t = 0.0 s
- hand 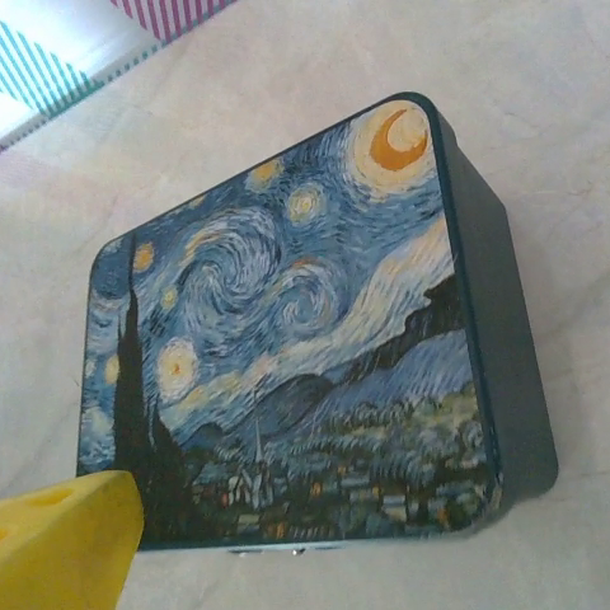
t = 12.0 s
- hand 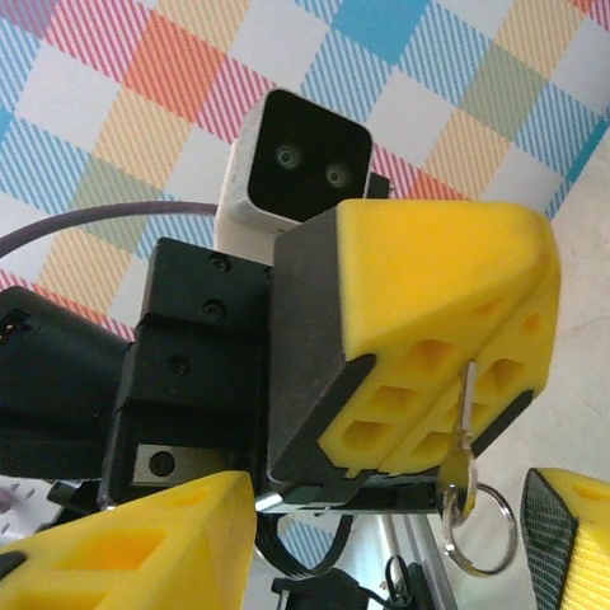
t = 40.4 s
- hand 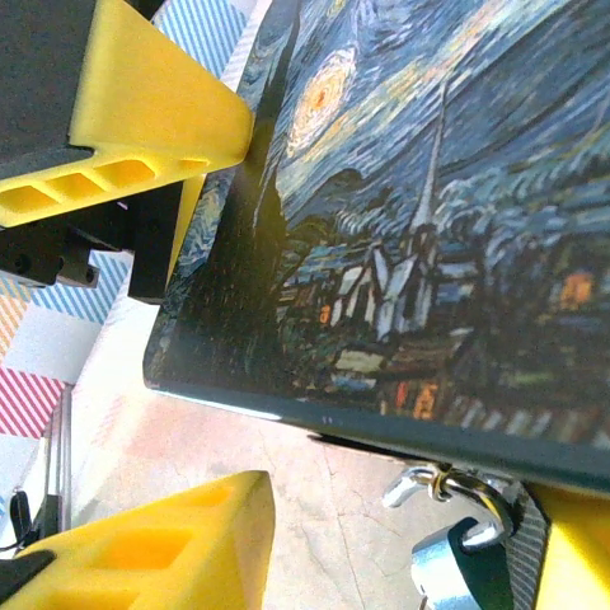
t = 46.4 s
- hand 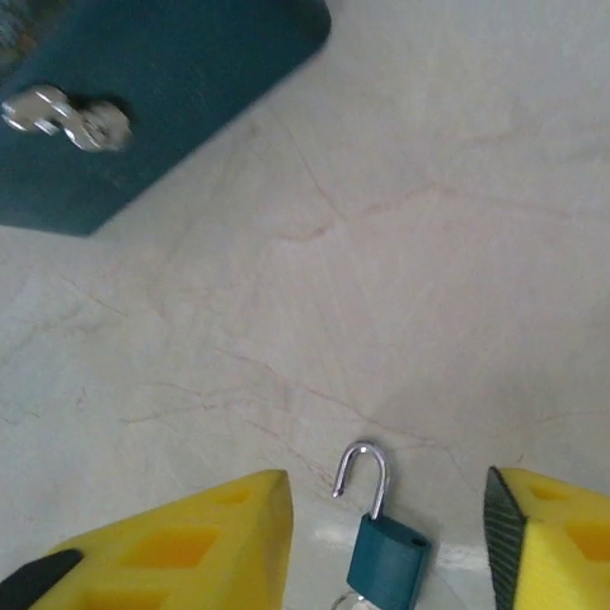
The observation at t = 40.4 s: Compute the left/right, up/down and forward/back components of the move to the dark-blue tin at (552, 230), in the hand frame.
14 mm right, 59 mm up, 25 mm back.

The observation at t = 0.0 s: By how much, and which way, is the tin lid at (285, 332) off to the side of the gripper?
32 mm left.

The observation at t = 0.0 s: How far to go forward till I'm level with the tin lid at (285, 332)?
71 mm.

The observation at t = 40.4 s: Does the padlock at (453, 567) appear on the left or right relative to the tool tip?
Right.

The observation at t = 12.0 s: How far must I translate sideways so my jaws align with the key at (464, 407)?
15 mm right.

